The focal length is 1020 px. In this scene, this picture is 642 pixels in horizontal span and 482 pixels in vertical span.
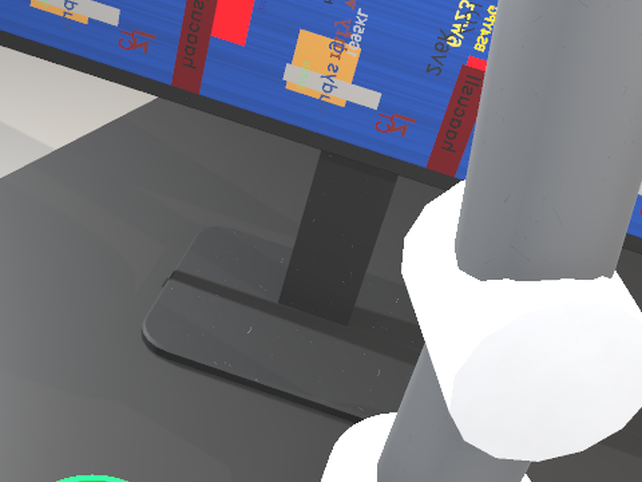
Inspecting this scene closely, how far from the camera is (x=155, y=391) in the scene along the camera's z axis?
0.67 meters

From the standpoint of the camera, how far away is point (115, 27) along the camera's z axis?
26.38 inches

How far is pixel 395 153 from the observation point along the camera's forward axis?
67.4 centimetres

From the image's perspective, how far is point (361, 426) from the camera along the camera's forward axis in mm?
641

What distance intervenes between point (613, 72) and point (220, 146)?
585 mm

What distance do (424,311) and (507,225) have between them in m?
0.08

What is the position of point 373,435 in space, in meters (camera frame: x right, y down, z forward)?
(0.033, 0.121, 0.636)

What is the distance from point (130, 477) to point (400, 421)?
0.17 metres

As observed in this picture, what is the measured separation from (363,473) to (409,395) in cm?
6.8

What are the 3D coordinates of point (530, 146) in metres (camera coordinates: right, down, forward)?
(0.090, -0.041, 0.446)

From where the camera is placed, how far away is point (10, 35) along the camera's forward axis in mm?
689

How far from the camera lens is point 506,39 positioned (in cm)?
43.8

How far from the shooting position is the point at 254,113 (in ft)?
2.23

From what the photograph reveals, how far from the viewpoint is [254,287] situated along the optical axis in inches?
30.55
